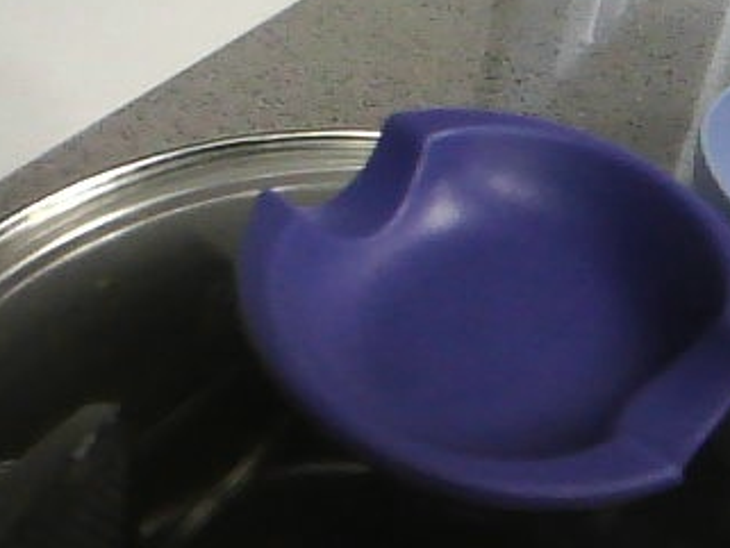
Question: Estimate depth: the spot at pixel (617, 533).
Answer: 7.3in

Question: Is the spot at pixel (485, 364) nearer than 3in to the camera or not?
Answer: no

Question: How far back from the lens is the spot at pixel (610, 442)?
Answer: 4.9in

Question: I'd like the distance from the camera to the spot at pixel (285, 119).
Answer: 18.6in

Question: How far does the spot at pixel (669, 380) lie from the point of view of this shot?
Answer: 5.1in

Question: The spot at pixel (12, 130) or the spot at pixel (480, 346), farther from camera?
Answer: the spot at pixel (12, 130)

